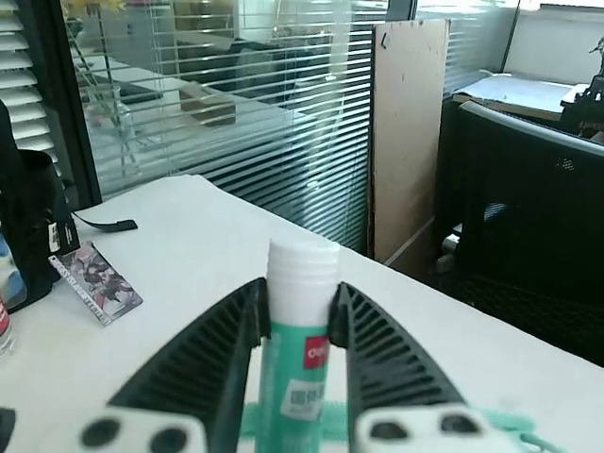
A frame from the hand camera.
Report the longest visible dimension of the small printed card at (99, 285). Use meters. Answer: ~0.09 metres.
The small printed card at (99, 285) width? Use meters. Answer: ~0.05 metres.
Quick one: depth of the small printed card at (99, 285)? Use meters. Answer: ~0.49 metres.
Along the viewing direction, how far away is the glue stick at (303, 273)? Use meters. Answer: ~0.13 metres.
